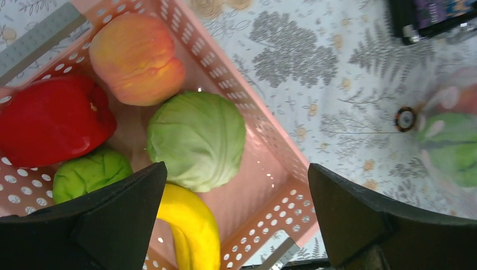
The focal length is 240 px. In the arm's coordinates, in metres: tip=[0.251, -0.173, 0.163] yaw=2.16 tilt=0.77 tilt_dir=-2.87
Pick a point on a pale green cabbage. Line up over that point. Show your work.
Pale green cabbage: pixel (196, 129)
Spot straight below the gripper: (215, 149)
Offset right in the picture ≈ -0.016 m
Offset up in the picture ≈ 0.017 m
Picture right, in the arm's axes = (cos(yaw), sin(yaw)) = (cos(2.16), sin(2.16)) = (-0.556, 0.831)
Picture up, in the arm's axes = (-sin(yaw), cos(yaw)) = (-0.831, -0.556)
Move = offset right × picture right + offset up × picture up = -0.016 × (-0.556, 0.831) + 0.017 × (-0.831, -0.556) = (-0.005, -0.023) m
Goal = tip + move = (0.251, -0.173) + (-0.005, -0.023) = (0.246, -0.196) m
Length of the move = √((-0.005)² + (-0.023)²) = 0.024 m
Already lined up (within 0.02 m)? 0.024 ≥ 0.02, so no
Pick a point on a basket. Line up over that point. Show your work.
Basket: pixel (260, 205)
Spot straight below the gripper: (215, 149)
Offset right in the picture ≈ 0.077 m
Offset up in the picture ≈ -0.099 m
Picture right, in the arm's axes = (cos(yaw), sin(yaw)) = (cos(2.16), sin(2.16)) = (-0.556, 0.831)
Picture up, in the arm's axes = (-sin(yaw), cos(yaw)) = (-0.831, -0.556)
Move = offset right × picture right + offset up × picture up = 0.077 × (-0.556, 0.831) + (-0.099) × (-0.831, -0.556) = (0.039, 0.119) m
Goal = tip + move = (0.251, -0.173) + (0.039, 0.119) = (0.290, -0.054) m
Length of the move = √(0.039² + 0.119²) = 0.125 m
Already lined up (within 0.02 m)? 0.125 ≥ 0.02, so no
